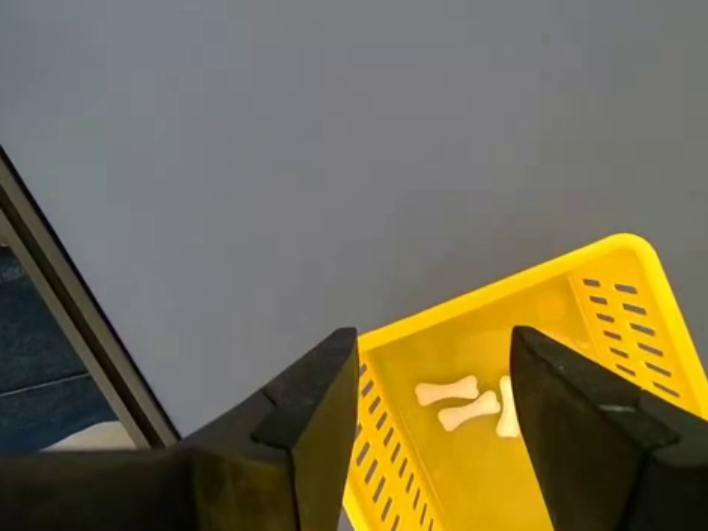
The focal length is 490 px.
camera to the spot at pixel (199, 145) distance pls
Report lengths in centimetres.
About 20.8 cm from the camera.
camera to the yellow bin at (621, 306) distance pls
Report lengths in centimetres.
About 15.6 cm from the camera.
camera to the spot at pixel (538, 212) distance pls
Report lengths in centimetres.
About 18.6 cm from the camera.
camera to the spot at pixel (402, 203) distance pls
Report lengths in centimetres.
About 19.6 cm from the camera.
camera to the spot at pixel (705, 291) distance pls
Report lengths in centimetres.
About 17.8 cm from the camera.
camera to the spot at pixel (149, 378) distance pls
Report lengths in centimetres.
About 22.9 cm from the camera.
